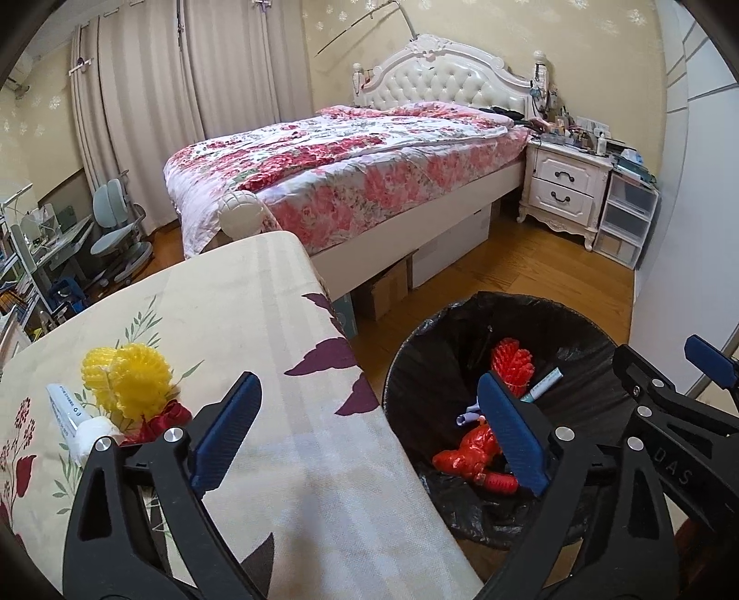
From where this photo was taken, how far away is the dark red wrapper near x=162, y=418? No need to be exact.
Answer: Approximately 12 cm.
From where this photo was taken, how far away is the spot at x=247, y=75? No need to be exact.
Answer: Approximately 199 cm.
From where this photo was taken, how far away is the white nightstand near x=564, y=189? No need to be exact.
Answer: Approximately 127 cm.
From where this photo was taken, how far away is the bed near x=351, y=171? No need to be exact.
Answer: Approximately 66 cm.
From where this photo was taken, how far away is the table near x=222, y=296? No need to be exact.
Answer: Approximately 24 cm.
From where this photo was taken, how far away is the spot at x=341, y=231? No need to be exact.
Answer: Approximately 72 cm.
